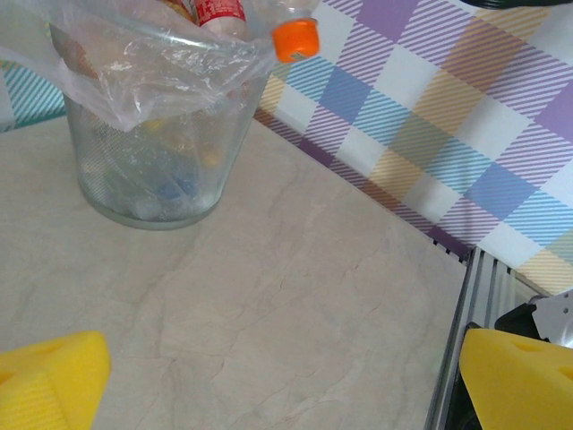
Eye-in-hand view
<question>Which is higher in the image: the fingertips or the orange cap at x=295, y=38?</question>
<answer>The orange cap at x=295, y=38.</answer>
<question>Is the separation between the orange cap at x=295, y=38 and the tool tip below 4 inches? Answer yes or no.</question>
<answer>No.</answer>
